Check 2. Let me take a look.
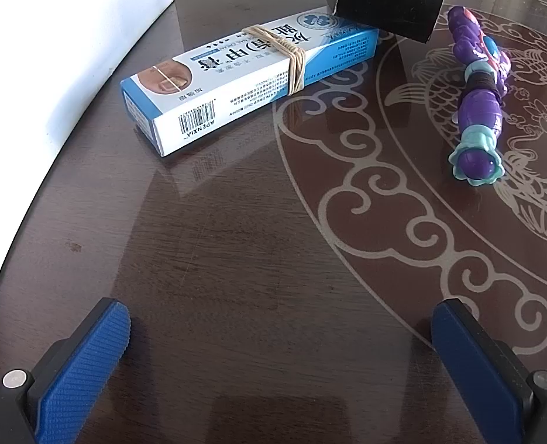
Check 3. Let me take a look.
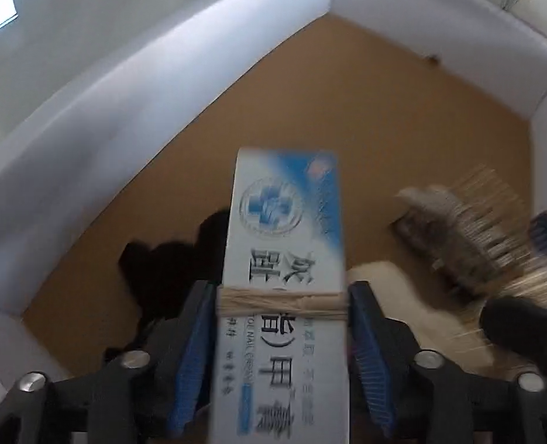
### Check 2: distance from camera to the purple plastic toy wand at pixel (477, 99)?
143 mm.

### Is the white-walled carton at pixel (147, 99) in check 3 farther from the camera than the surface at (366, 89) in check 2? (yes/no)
Yes.

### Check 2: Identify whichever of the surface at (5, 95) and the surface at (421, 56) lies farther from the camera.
The surface at (421, 56).

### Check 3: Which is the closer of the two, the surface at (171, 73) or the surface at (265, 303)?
The surface at (265, 303).

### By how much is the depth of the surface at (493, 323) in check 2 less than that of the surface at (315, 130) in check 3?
195 mm.

